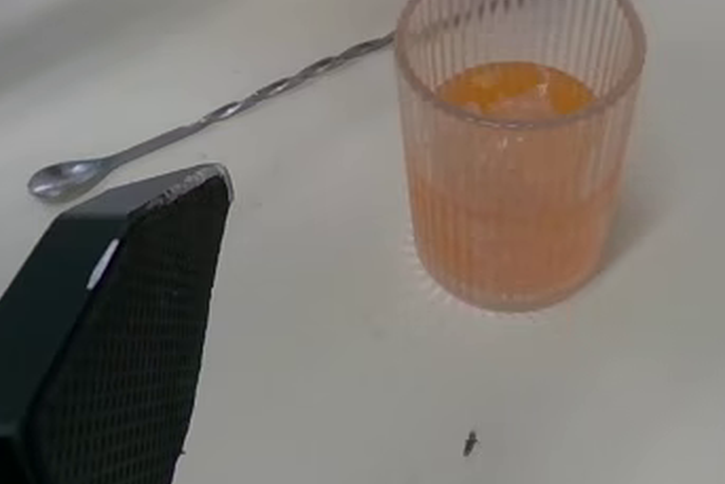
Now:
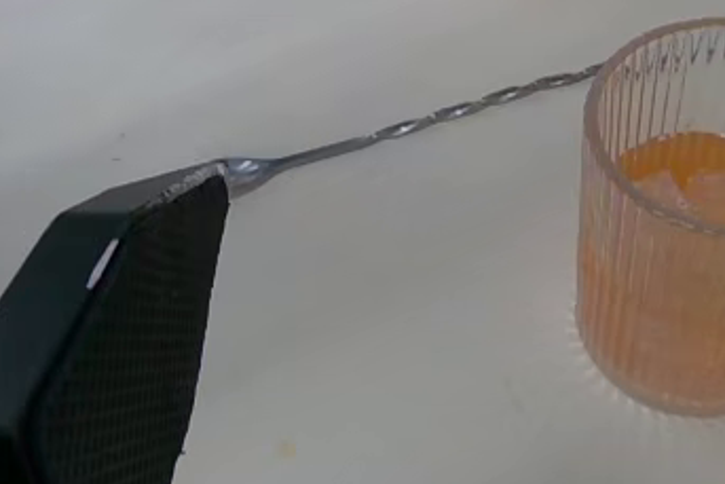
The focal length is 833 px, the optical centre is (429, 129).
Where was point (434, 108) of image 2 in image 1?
[256, 88]
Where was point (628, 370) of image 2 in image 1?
[469, 280]
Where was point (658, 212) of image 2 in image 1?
[470, 120]
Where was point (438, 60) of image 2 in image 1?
[253, 44]
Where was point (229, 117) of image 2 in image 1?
[51, 126]
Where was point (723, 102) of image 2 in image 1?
[512, 31]
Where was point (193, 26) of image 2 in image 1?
out of view
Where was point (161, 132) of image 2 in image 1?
out of view
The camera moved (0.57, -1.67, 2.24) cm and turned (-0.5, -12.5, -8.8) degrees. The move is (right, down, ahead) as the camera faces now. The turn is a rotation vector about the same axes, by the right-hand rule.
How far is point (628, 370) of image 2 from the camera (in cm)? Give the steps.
Match in image 1: (469, 280)
Lens distortion: small
Without the rotation = (469, 280) rotated by (0.5, 12.5, 8.8) degrees = (631, 296)
Shift in y = 296 - 370 = -74 px
Pixels from centre = 296 - 129 = 167 px
Depth = (focal length * move down - pixels from centre * move ahead) / shift = (833 * (-1.67) - 167 * 2.24) / (-74) = (-1391.11 - 374.08) / (-74) = -1765.19 / (-74) = 23.9 cm
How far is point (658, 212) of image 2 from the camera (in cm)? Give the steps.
Match in image 1: (470, 120)
Lens distortion: small
Without the rotation = (470, 120) rotated by (0.5, 12.5, 8.8) degrees = (658, 133)
Shift in y = 133 - 212 = -79 px
Pixels from centre = 133 - 129 = 4 px
Depth = (focal length * move down - pixels from centre * move ahead) / shift = (833 * (-1.67) - 4 * 2.24) / (-79) = (-1391.11 - 8.96) / (-79) = -1400.07 / (-79) = 17.7 cm
